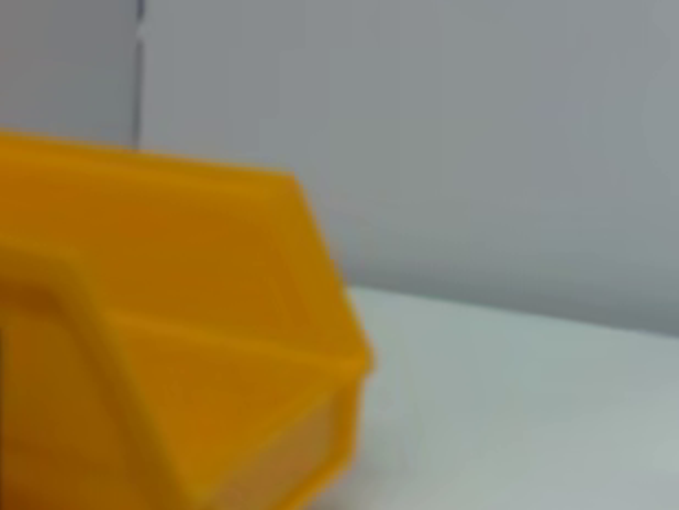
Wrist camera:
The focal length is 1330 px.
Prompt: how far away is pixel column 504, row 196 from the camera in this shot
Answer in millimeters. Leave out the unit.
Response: 798

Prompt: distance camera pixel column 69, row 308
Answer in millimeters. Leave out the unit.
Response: 336

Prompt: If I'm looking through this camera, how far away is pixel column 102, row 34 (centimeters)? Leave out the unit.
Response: 76.2

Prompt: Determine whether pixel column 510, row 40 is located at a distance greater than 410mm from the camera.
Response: yep

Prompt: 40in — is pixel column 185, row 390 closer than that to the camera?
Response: yep

